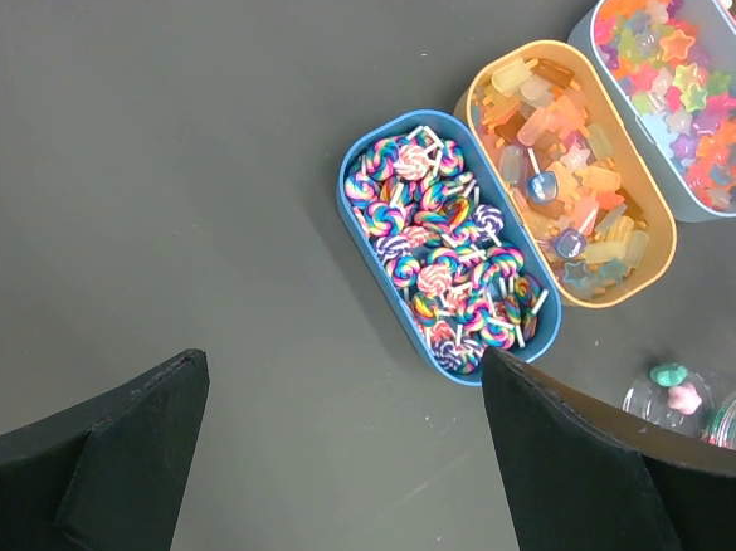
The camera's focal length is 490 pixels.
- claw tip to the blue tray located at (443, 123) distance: 25 cm
